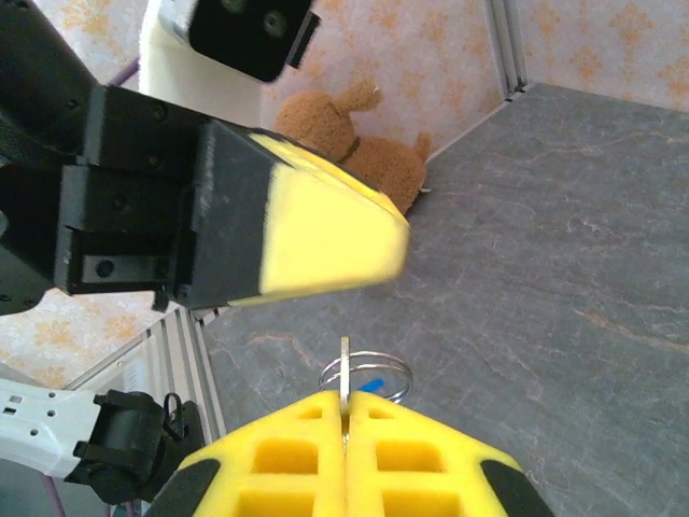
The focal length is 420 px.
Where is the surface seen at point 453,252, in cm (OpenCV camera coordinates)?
(13.6, -0.3, 54.5)

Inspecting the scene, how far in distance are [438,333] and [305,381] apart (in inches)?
6.73

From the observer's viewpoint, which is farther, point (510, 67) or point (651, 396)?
point (510, 67)

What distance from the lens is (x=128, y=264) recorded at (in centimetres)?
14.2

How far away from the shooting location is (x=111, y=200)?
128 mm

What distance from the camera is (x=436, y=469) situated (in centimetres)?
7.1

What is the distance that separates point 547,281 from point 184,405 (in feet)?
1.57

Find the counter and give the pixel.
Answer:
[560, 237]

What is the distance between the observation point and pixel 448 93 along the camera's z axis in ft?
2.47

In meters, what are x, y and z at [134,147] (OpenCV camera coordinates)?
(-0.065, -0.033, 0.127)

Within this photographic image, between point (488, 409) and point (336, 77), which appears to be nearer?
point (488, 409)

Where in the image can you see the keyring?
[367, 376]

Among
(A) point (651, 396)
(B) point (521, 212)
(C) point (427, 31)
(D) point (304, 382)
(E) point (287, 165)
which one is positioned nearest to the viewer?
(E) point (287, 165)

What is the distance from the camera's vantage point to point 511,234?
0.52 m

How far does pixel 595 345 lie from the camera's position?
0.39m

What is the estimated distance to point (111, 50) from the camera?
1.701 ft

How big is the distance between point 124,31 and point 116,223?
510 mm

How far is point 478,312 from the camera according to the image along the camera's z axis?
18.48 inches

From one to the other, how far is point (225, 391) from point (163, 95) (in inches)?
18.92
